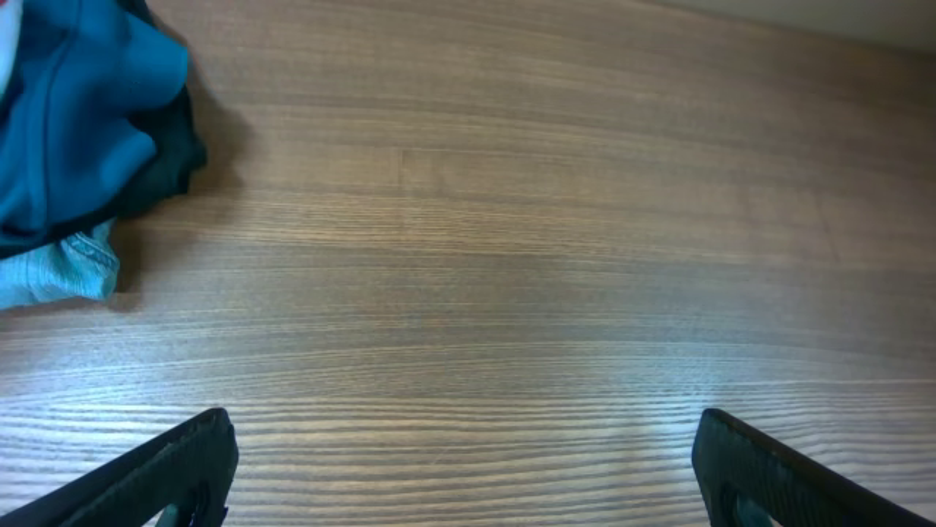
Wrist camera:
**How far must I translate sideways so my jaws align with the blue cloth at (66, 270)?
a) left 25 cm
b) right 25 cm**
a)

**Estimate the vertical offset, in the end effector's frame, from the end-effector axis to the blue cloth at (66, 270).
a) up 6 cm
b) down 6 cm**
b)

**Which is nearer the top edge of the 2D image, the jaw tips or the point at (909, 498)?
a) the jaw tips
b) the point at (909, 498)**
a)

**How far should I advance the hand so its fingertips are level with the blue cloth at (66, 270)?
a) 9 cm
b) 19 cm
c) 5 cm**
b)

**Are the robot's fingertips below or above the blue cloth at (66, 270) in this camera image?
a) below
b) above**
a)

